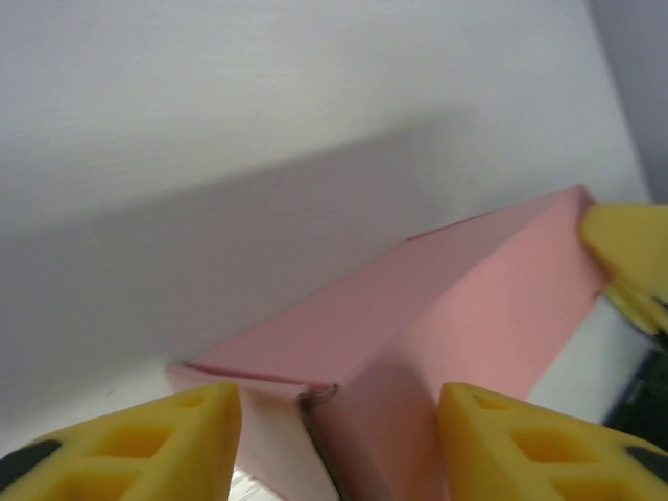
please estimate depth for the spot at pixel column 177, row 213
16.6 cm.
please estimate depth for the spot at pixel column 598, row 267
15.9 cm.
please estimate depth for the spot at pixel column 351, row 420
8.2 cm.
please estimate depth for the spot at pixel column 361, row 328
11.1 cm.
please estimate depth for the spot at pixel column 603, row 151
43.6 cm.
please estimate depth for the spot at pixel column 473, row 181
28.9 cm.
